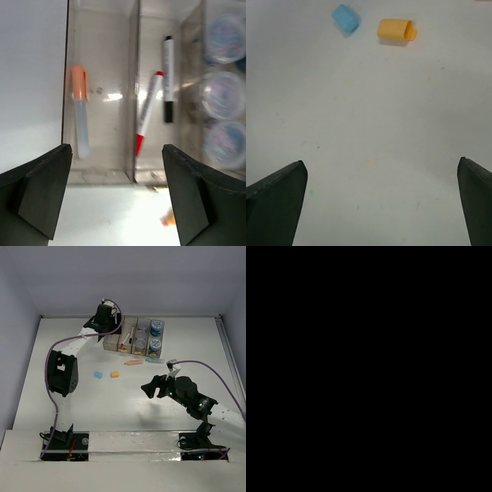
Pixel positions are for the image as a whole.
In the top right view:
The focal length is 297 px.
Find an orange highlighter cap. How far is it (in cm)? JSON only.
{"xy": [396, 28], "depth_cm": 33.2}
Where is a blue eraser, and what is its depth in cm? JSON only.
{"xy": [346, 18], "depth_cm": 37.9}
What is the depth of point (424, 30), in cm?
33.3
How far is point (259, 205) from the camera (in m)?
0.096
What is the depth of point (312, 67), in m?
0.410
